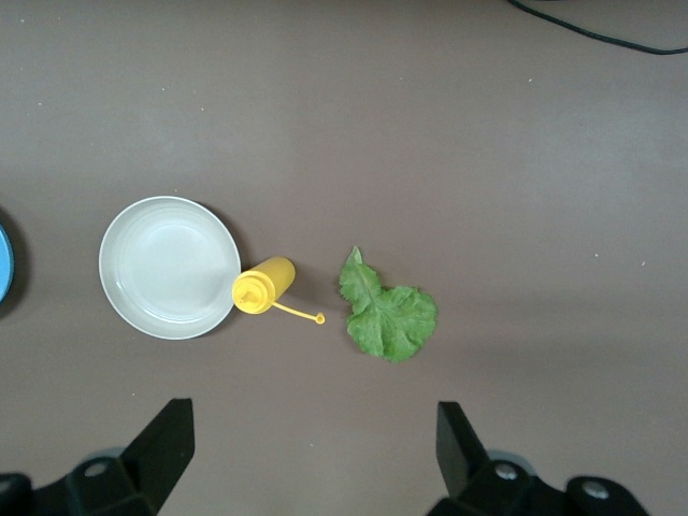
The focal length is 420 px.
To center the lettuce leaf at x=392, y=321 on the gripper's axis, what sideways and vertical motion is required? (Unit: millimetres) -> 78 mm to the right, then 73 mm down
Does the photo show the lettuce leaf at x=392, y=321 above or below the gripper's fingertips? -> above
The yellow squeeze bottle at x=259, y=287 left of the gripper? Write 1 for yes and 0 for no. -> 1
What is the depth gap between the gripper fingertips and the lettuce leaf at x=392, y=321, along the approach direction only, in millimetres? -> about 403 mm
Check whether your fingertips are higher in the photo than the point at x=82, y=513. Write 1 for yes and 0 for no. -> 1
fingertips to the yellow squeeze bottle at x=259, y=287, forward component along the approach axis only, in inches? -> about 11 in
